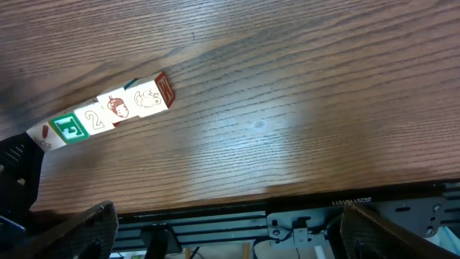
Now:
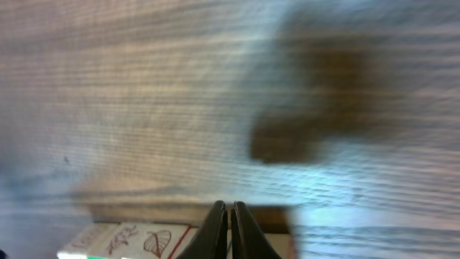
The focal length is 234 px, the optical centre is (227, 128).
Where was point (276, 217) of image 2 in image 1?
[162, 64]
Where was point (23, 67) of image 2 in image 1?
out of view
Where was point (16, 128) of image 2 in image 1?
out of view
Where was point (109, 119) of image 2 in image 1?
[50, 28]
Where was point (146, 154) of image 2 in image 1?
[81, 46]
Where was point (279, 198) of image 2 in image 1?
[161, 51]
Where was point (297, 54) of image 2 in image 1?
out of view
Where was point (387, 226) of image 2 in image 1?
[211, 50]
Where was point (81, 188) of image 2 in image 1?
[39, 90]
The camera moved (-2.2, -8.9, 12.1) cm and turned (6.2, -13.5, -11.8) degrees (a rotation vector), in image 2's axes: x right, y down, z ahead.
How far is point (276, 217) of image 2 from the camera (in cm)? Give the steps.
In image 1: (162, 64)
Lens distortion: small
Corrected for the turn = (162, 64) rotated by (-6.2, 13.5, 11.8) degrees = (230, 86)
Shift in y = 86 − 217 = -131 px
Pixels from centre = 86 − 128 = -42 px
Depth = (focal length × move down − pixels from centre × move ahead) ÷ shift = (234 × (-8.9) − (-42) × 12.1) ÷ (-131) = (-2082.6 − (-508.2)) ÷ (-131) = -1574.4 ÷ (-131) = 12.0 cm
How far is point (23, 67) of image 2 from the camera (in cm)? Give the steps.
In image 1: out of view, so can't triangulate
Depth by eye ≈ 14.5 cm
